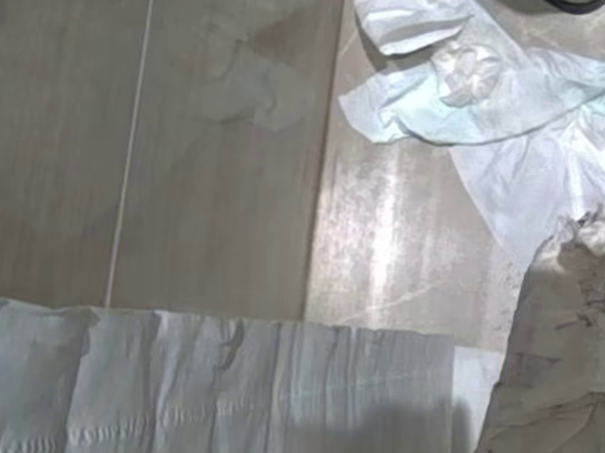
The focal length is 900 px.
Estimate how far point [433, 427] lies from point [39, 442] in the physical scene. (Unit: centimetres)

42.2 centimetres

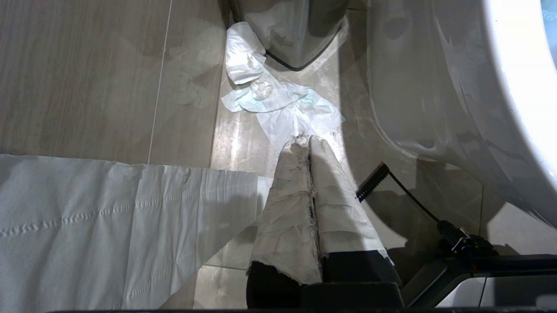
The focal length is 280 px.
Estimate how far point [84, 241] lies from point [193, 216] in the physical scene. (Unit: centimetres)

13.7 centimetres

